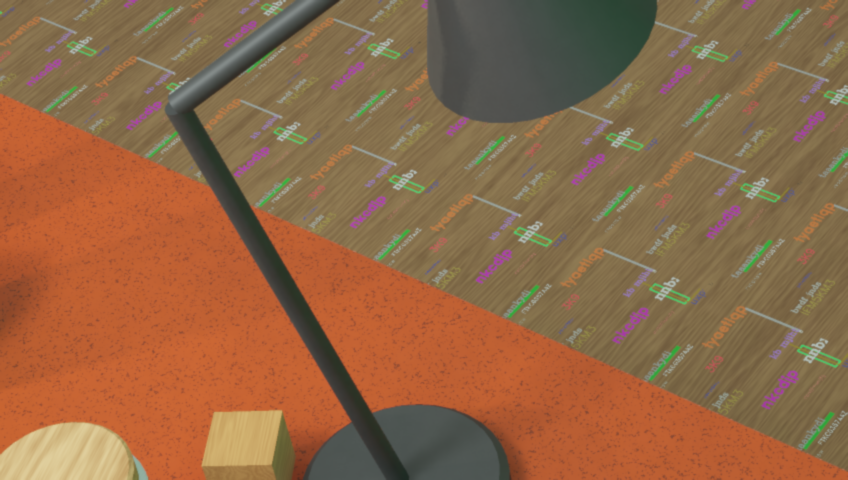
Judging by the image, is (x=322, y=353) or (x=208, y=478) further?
(x=208, y=478)

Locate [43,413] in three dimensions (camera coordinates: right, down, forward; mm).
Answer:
(-227, 104, 1261)

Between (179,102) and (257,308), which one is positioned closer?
(179,102)

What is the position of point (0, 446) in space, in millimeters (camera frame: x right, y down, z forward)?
(-250, 122, 1247)

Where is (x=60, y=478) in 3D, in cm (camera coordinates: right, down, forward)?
(-17.8, 11.7, 103.5)

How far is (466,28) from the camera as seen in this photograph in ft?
3.06

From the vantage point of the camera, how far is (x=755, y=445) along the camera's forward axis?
1160 millimetres

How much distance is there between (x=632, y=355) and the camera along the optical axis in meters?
2.31

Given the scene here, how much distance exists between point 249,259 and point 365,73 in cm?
142.3

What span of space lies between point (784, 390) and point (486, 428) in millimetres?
1112

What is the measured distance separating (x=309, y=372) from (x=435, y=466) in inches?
4.99

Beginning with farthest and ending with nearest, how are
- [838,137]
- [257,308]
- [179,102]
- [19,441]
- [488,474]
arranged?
1. [838,137]
2. [257,308]
3. [488,474]
4. [19,441]
5. [179,102]

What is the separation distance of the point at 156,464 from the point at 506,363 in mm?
211

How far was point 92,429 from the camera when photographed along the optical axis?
105.6 cm

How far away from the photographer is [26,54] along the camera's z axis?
2881 millimetres

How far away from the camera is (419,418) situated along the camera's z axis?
118.8 cm

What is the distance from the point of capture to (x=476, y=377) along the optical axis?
1.23m

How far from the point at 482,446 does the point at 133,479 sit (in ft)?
0.72

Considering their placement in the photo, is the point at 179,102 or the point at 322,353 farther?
the point at 322,353

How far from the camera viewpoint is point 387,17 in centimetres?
281.7

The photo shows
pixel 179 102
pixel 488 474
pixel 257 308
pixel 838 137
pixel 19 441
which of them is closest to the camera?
pixel 179 102

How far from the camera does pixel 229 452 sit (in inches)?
45.74

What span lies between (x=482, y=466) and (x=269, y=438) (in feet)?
0.39
